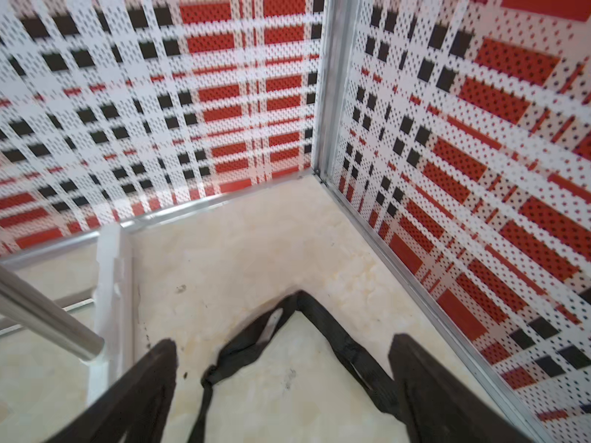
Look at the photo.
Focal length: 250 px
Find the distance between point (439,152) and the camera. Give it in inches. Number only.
13.3

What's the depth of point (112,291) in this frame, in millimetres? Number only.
309

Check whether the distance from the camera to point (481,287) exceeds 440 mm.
Nope.

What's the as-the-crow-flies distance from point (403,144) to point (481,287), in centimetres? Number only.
21.3

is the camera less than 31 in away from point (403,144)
Yep.

